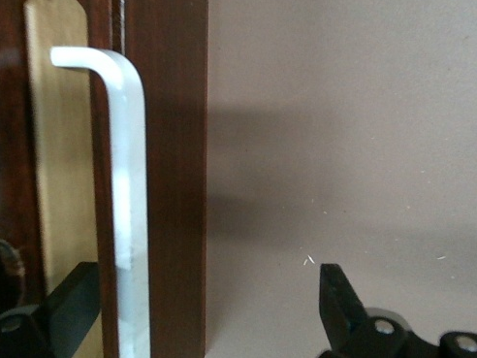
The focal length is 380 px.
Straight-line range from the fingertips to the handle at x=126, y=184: 0.06 m.
